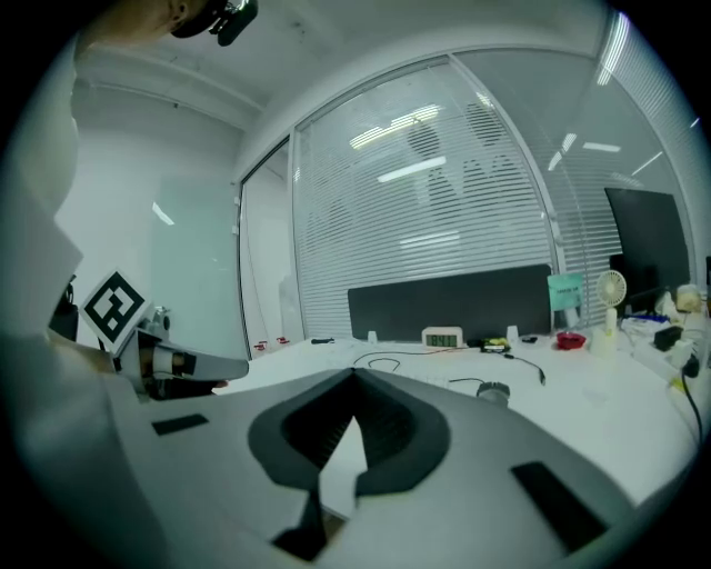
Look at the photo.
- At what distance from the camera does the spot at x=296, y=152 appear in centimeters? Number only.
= 102.9
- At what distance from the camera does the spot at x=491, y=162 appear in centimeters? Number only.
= 49.3
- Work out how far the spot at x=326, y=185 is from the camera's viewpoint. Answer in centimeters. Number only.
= 90.4
